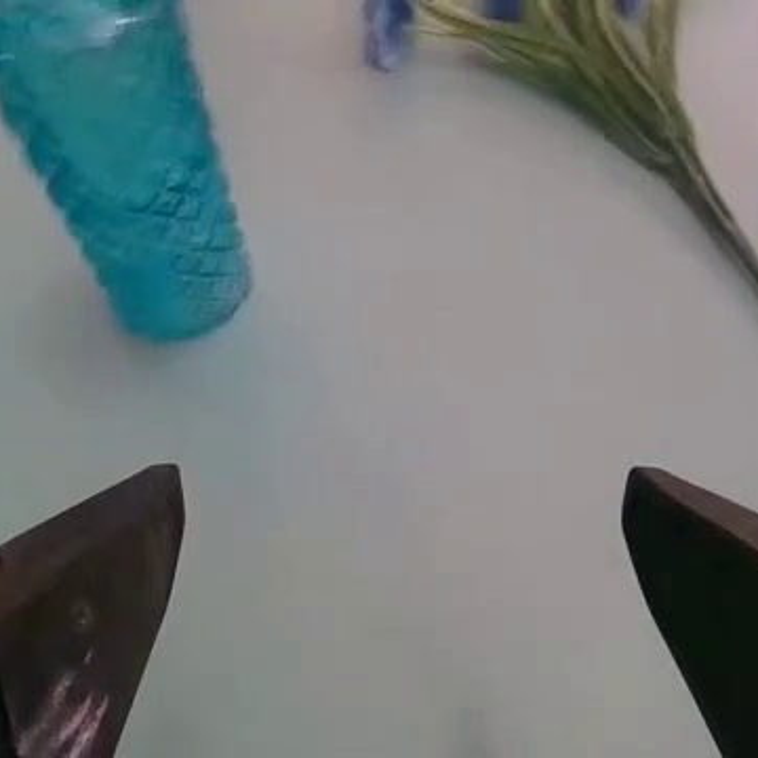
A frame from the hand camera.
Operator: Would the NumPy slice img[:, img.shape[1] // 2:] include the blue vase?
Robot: no
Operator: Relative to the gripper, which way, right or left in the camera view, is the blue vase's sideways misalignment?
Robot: left
